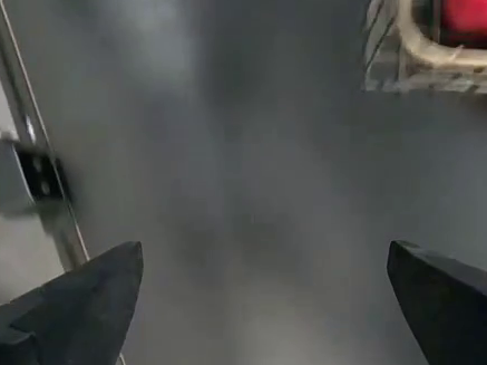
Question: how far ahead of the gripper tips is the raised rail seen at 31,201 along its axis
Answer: The raised rail seen at 31,201 is 13.6 centimeters ahead.

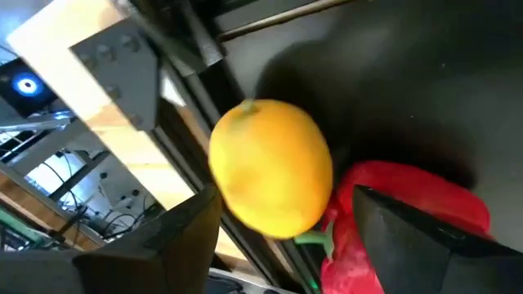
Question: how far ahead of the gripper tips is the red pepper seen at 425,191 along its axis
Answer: The red pepper seen at 425,191 is 0.8 centimeters ahead.

